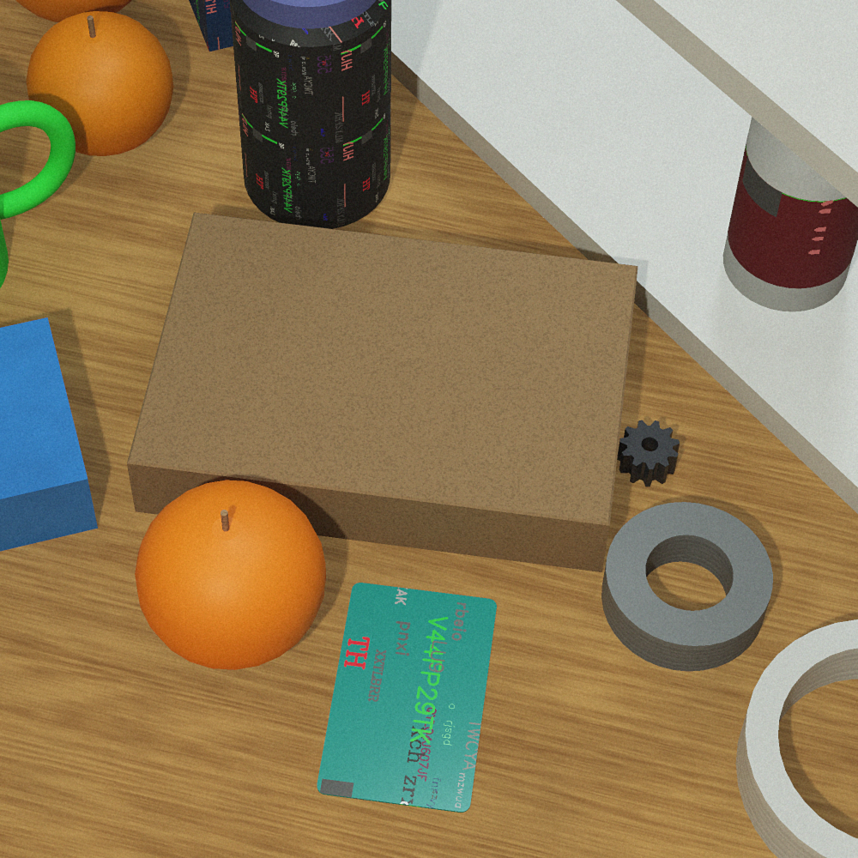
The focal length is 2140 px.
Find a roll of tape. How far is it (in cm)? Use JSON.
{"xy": [672, 625], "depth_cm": 76.5}
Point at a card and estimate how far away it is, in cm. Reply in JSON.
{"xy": [408, 697], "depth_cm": 76.7}
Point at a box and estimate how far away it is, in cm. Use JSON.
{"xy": [394, 388], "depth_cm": 80.3}
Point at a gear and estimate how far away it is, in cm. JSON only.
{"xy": [648, 453], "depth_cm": 81.5}
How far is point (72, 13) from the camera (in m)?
0.927
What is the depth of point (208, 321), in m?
0.819
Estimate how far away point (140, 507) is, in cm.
80.6
